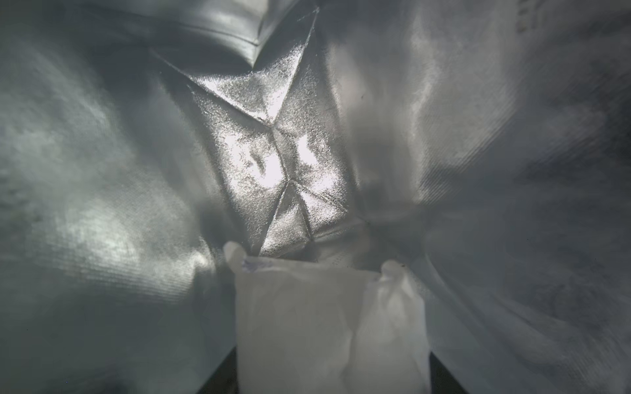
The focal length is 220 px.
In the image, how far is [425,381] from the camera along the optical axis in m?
0.062

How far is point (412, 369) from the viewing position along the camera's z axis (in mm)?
64

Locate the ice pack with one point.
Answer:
(307, 324)

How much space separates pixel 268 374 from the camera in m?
0.062

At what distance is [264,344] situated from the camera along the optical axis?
0.064 metres
